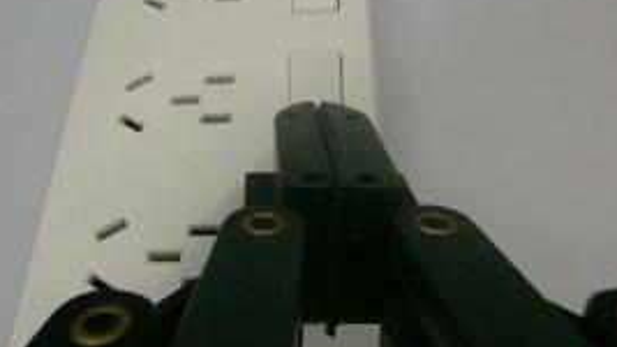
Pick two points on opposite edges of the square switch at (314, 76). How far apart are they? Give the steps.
True size ≈ 1.4 cm
Edges: (290, 76), (340, 76)
Size in pixels = 340 − 290 = 50 px
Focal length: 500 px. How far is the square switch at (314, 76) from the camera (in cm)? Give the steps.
Distance from the camera = focal length × true size ÷ size in pixels = 500 × 1.4 ÷ 50 = 14.0 cm
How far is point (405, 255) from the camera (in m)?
0.07
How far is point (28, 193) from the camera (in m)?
0.16
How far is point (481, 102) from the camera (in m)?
0.16
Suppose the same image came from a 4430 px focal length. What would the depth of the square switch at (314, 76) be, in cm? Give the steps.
Distance from the camera = focal length × true size ÷ size in pixels = 4430 × 1.4 ÷ 50 = 124.0 cm
